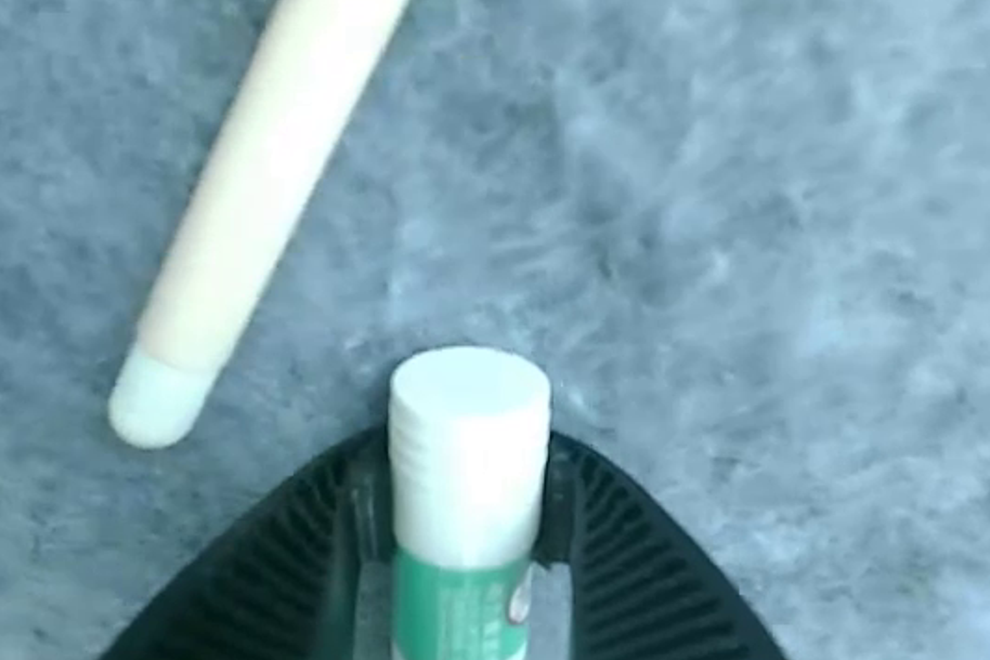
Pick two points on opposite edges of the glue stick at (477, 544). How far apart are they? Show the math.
Physical size ≈ 1.7 cm
Opposite edges: (398, 544), (532, 544)
Size in the image = 532 - 398 = 134 px
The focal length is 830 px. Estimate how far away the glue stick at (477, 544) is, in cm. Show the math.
Depth = focal length · physical size / size in the image = 830 · 1.7 / 134 = 10.5 cm
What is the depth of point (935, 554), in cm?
12.4
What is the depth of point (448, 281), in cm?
11.0
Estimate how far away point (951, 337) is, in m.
0.111
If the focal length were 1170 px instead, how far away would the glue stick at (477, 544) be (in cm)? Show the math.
Depth = focal length · physical size / size in the image = 1170 · 1.7 / 134 = 14.8 cm
